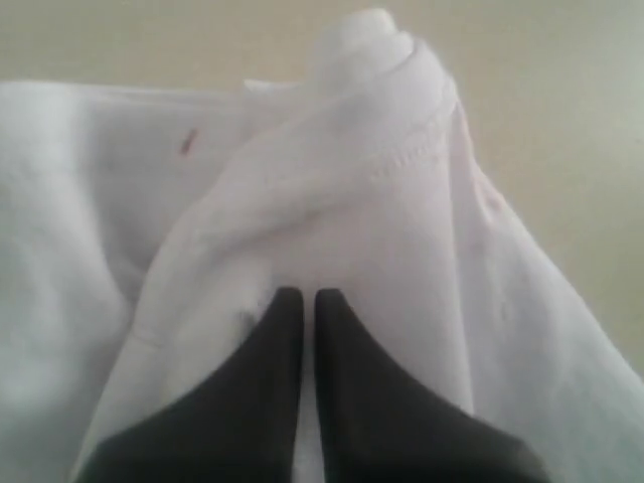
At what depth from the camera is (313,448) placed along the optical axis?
0.12 metres

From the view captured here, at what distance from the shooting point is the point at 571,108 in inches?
8.90

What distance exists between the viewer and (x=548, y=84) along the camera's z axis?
225 millimetres

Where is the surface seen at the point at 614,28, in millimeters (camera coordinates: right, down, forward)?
(145, -94, 247)

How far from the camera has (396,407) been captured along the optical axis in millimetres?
66

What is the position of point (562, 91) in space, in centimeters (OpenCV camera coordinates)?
(11.0, -5.8, 22.7)

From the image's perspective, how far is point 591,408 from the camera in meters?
0.15

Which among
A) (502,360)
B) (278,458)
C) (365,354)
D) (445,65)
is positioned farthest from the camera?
(445,65)

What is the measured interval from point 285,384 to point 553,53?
217 millimetres

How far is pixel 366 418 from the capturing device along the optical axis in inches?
2.45

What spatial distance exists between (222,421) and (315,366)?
45 millimetres

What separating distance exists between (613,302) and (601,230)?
0.03m

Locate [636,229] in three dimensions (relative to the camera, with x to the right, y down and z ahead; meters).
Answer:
(0.140, 0.005, 0.221)

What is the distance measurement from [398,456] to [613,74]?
0.25 metres

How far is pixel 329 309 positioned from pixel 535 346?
0.264 feet

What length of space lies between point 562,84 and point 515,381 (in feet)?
0.48

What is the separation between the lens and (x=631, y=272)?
0.704ft

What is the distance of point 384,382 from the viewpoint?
0.07 m

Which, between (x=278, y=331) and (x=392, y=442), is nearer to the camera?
(x=392, y=442)

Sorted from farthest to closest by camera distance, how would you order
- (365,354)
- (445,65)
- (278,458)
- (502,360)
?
(445,65), (502,360), (365,354), (278,458)

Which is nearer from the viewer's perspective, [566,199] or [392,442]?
[392,442]

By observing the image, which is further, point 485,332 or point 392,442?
point 485,332

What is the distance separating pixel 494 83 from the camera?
216 millimetres
